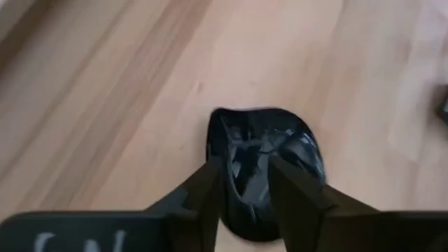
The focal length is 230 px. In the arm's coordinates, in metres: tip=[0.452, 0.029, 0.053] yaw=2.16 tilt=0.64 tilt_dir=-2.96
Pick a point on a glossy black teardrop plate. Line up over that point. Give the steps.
Glossy black teardrop plate: pixel (254, 134)
Going straight down, the gripper lands at: (229, 170)
Gap right in the image ≈ 0.015 m
Gap up in the image ≈ 0.022 m
Image right, in the arm's axes = (cos(yaw), sin(yaw)) = (cos(2.16), sin(2.16)) = (-0.556, 0.831)
Image up, in the arm's axes = (-sin(yaw), cos(yaw)) = (-0.831, -0.556)
Move = gap right · image right + gap up · image up = 0.015 · (-0.556, 0.831) + 0.022 · (-0.831, -0.556) = (-0.027, 0.000) m
Goal = tip + move = (0.452, 0.029) + (-0.027, 0.000) = (0.425, 0.029) m
Length of the move = √((-0.027)² + 0.000²) = 0.027 m
Lined up before the move (within 0.02 m)? 0.027 ≥ 0.02, so no
